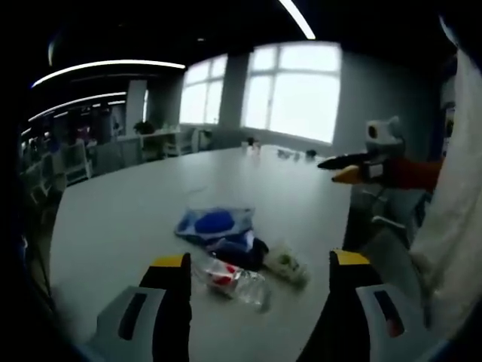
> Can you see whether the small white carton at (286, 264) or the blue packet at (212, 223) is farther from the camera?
the blue packet
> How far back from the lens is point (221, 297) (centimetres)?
approximately 25cm
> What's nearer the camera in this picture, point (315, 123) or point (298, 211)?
point (298, 211)
